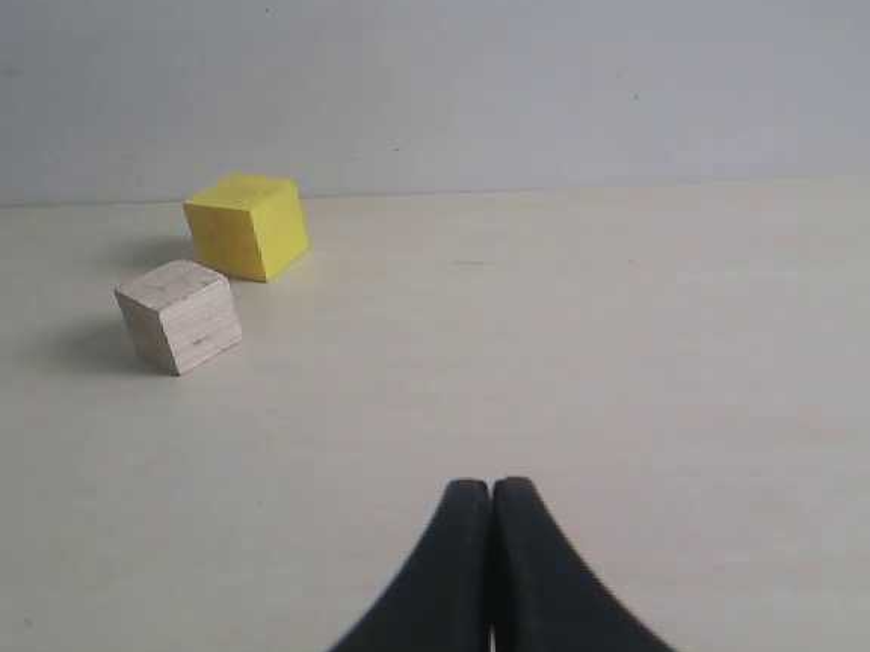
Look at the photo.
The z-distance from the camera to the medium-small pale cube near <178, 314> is 46 centimetres.
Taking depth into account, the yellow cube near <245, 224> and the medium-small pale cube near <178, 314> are 11 centimetres apart.
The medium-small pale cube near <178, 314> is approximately 7 centimetres in width.
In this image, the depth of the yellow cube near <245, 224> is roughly 55 centimetres.
